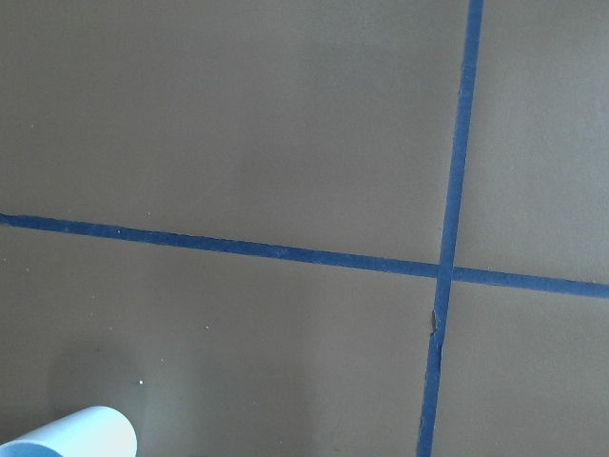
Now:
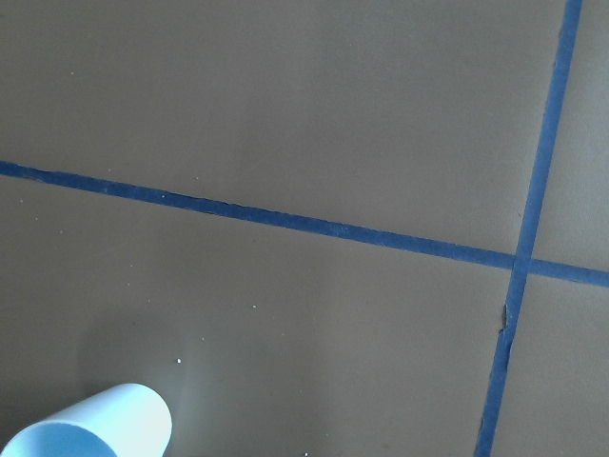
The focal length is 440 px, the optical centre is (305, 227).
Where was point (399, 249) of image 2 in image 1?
[334, 266]
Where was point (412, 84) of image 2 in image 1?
[336, 117]
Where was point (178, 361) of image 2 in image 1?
[140, 382]
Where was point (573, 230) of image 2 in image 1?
[488, 239]
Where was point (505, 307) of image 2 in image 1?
[433, 312]
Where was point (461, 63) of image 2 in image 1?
[378, 97]
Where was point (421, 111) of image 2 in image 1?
[345, 141]
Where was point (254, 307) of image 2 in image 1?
[207, 327]
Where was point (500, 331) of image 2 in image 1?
[431, 335]
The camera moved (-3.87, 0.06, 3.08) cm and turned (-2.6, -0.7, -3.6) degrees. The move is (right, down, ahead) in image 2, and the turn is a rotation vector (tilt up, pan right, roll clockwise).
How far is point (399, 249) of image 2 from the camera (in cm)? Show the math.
In image 1: (334, 266)
Lens distortion: small
Corrected for the turn = (334, 266) rotated by (2.6, 0.7, 3.6) degrees = (337, 248)
Disparity in x = 337 - 399 = -62 px
Pixels from centre = 337 - 305 = 32 px
Depth = (focal length * move right - pixels from centre * move ahead) / disparity = (440 * (-3.87) - 32 * 3.08) / (-62) = (-1702.8 - 98.56) / (-62) = -1801.36 / (-62) = 29.1 cm
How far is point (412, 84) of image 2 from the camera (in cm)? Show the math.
In image 1: (336, 117)
Lens distortion: small
Corrected for the turn = (336, 117) rotated by (2.6, 0.7, 3.6) degrees = (349, 98)
Disparity in x = 349 - 412 = -63 px
Pixels from centre = 349 - 305 = 44 px
Depth = (focal length * move right - pixels from centre * move ahead) / disparity = (440 * (-3.87) - 44 * 3.08) / (-63) = (-1702.8 - 135.52) / (-63) = -1838.32 / (-63) = 29.2 cm
